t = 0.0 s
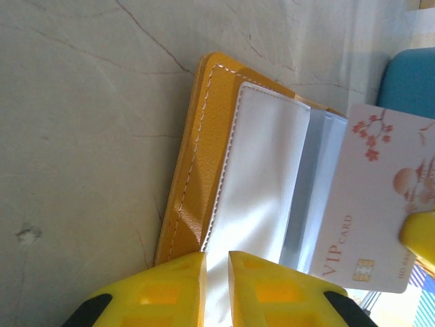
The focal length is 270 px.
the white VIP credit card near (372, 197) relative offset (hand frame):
right by 7.2 cm / up by 0.5 cm / forward by 3.5 cm
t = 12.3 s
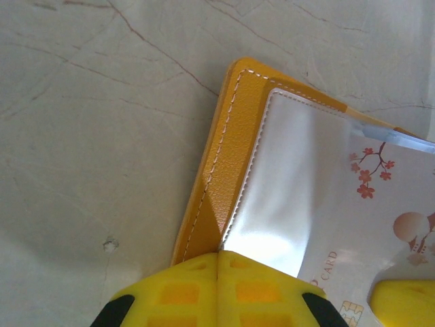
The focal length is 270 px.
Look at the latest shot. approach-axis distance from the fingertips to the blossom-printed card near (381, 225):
2.4 cm
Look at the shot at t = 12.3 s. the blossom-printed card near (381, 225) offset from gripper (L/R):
right by 7.2 cm
